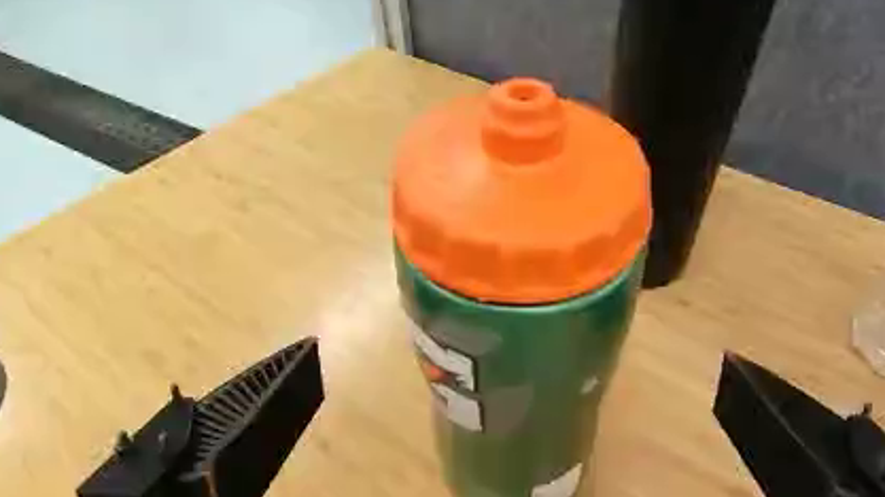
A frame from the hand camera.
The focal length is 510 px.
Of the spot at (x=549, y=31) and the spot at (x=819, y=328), the spot at (x=819, y=328) is lower.
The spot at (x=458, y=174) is 20.5 centimeters above the work surface.
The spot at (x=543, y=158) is 20.8 centimeters above the work surface.
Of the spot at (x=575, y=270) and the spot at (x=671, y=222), the spot at (x=671, y=222) is lower.
